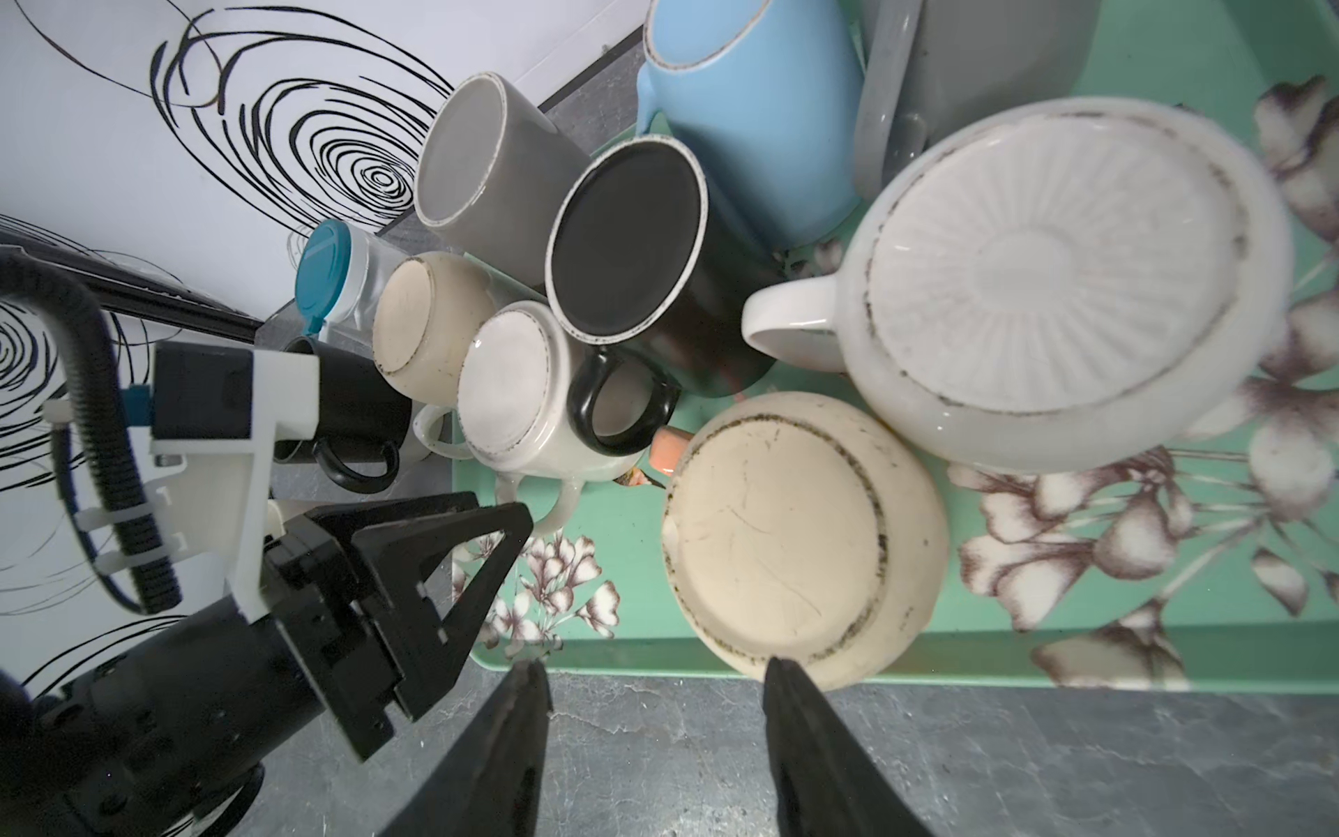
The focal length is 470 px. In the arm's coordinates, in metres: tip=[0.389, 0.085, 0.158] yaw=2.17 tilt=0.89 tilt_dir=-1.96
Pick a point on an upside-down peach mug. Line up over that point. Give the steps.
Upside-down peach mug: at (798, 537)
Going straight down, the gripper lands at: (745, 639)
Offset right in the picture: about 0.017 m
Offset up in the picture: about 0.026 m
Picture right, in the arm's axes = (cos(yaw), sin(yaw)) = (cos(2.17), sin(2.17)) = (-0.564, 0.826)
Picture up, in the arm's axes = (-sin(yaw), cos(yaw)) = (-0.826, -0.564)
Move = offset right * picture right + offset up * picture up = 0.017 * (-0.564, 0.826) + 0.026 * (-0.826, -0.564) = (-0.031, -0.001) m
Target = tip + move = (0.389, 0.085) + (-0.031, -0.001) = (0.358, 0.084) m
Distance to move = sqrt((-0.031)^2 + (-0.001)^2) = 0.031 m
Lined up already (within 0.02 m)? 0.031 >= 0.02, so no
